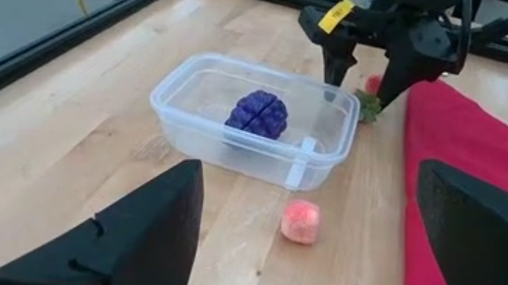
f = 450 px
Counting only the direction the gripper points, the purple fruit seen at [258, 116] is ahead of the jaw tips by 274 mm.
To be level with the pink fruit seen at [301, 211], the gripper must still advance 185 mm.
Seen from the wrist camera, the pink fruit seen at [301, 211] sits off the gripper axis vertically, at 129 mm down.
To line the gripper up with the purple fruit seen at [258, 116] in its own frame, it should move 24 mm left and 90 mm down.
